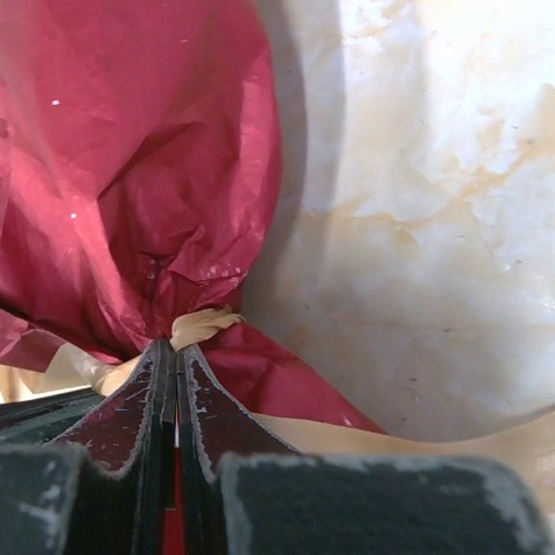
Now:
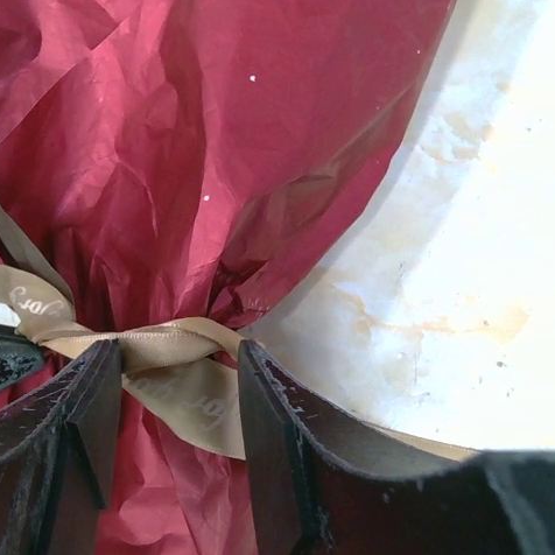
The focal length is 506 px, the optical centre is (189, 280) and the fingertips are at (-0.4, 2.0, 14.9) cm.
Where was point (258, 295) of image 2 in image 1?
[211, 263]
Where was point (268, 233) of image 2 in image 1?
[164, 206]
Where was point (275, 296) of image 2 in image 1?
[242, 255]
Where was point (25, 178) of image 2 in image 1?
[34, 282]
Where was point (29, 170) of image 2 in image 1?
[34, 275]
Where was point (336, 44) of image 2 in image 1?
[104, 28]
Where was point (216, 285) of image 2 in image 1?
[153, 274]
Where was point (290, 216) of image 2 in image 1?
[196, 179]
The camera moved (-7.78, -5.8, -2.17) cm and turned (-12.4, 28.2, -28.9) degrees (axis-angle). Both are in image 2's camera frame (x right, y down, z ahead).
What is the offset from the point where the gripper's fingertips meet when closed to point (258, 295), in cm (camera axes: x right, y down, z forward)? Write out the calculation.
Match in image 1: (211, 263)
Lens distortion: small
With the camera's turn undone = (211, 263) rotated by (12.4, -28.2, 28.9) degrees = (-10, 92)
Shift in x = -10 − 258 = -268 px
Pixels from centre = -10 − 189 = -199 px
Depth = (focal length × move right − pixels from centre × move ahead) / shift = (506 × (-7.78) − (-199) × (-2.17)) / (-268) = (-3936.68 − 431.83) / (-268) = -4368.51 / (-268) = 16.3 cm
Right of the camera = (x − centre x) × depth / focal length = (258 − 189) × 16.3 / 506 = 2.2 cm
Down from the camera = (y − centre y) × depth / focal length = (295 − 280) × 16.3 / 506 = 0.5 cm
Offset = (right, down, depth) − fingertips = (2.2, 0.5, 16.3) − (-0.4, 2.0, 14.9) = (2.6, -1.5, 1.4) cm
Is that point where the fingertips would close? no
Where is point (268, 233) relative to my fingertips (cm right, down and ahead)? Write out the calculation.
Match in image 1: (164, 206)
Lens distortion: small
With the camera's turn undone = (164, 206) rotated by (12.4, -28.2, 28.9) degrees = (-31, -3)
Shift in x = -31 − 268 = -299 px
Pixels from centre = -31 − 189 = -220 px
Depth = (focal length × move right − pixels from centre × move ahead) / shift = (506 × (-7.78) − (-220) × (-2.17)) / (-299) = (-3936.68 − 477.4) / (-299) = -4414.08 / (-299) = 14.8 cm
Right of the camera = (x − centre x) × depth / focal length = (268 − 189) × 14.8 / 506 = 2.3 cm
Down from the camera = (y − centre y) × depth / focal length = (233 − 280) × 14.8 / 506 = -1.4 cm
Offset = (right, down, depth) − fingertips = (2.3, -1.4, 14.8) − (-0.4, 2.0, 14.9) = (2.7, -3.4, -0.1) cm
Is that point where the fingertips would close? no
